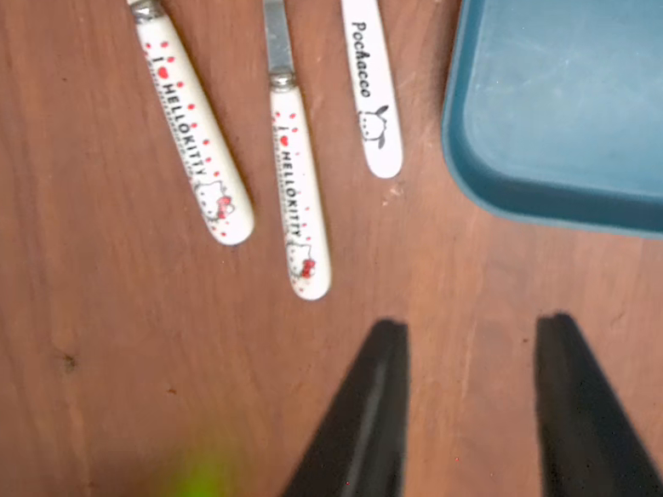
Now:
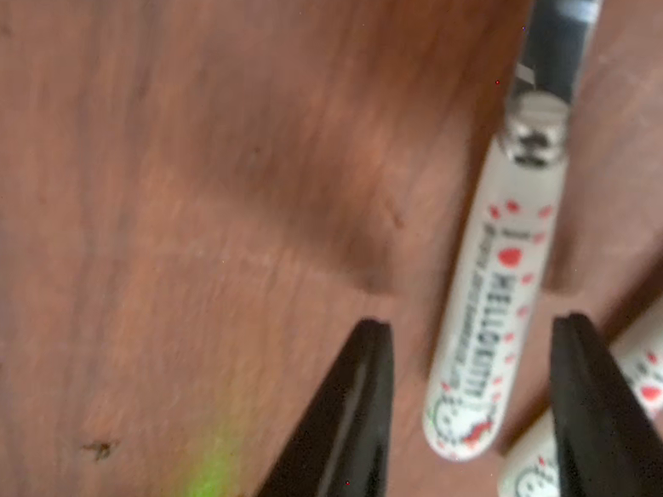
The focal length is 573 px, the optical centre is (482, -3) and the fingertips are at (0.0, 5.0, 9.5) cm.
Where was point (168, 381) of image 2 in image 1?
[84, 273]
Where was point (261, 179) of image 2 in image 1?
[74, 93]
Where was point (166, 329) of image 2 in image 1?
[68, 224]
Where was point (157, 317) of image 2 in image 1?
[61, 215]
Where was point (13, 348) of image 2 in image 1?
out of view
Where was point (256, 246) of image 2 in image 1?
[88, 140]
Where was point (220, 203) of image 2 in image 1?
[63, 116]
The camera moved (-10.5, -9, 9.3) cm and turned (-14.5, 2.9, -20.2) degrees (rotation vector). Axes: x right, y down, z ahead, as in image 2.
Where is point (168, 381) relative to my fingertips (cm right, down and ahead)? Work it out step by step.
Match in image 1: (84, 273)
Lens distortion: small
Without the rotation = (84, 273) rotated by (14.5, -2.9, 20.2) degrees = (18, -31)
Parallax in y = -31 - 381 = -412 px
Pixels from centre = -31 - (-3) = -28 px
Depth = (focal length × move down - pixels from centre × move ahead) / parallax = (573 × (-9) - (-28) × 9.3) / (-412) = (-5157 - (-260.4)) / (-412) = -4896.6 / (-412) = 11.9 cm
Right of the camera ≈ -6.5 cm
Down from the camera ≈ 7.5 cm
Offset = (right, down, depth) - fingertips = (-6.5, 7.5, 11.9) - (0.0, 5.0, 9.5) = (-6.5, 2.5, 2.4) cm
Between the fingers? no
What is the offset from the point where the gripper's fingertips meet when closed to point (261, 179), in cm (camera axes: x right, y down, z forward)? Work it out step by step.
Match in image 1: (74, 93)
Lens distortion: small
Without the rotation = (74, 93) rotated by (14.5, -2.9, 20.2) degrees = (37, -210)
Parallax in y = -210 - 179 = -389 px
Pixels from centre = -210 - (-3) = -207 px
Depth = (focal length × move down - pixels from centre × move ahead) / parallax = (573 × (-9) - (-207) × 9.3) / (-389) = (-5157 - (-1925.1)) / (-389) = -3231.9 / (-389) = 8.3 cm
Right of the camera = (x - centre x) × depth / focal length = (261 - 482) × 8.3 / 573 = -3.2 cm
Down from the camera = (y - centre y) × depth / focal length = (179 - (-3)) × 8.3 / 573 = 2.6 cm
Offset = (right, down, depth) - fingertips = (-3.2, 2.6, 8.3) - (0.0, 5.0, 9.5) = (-3.2, -2.4, -1.2) cm
Between the fingers? no
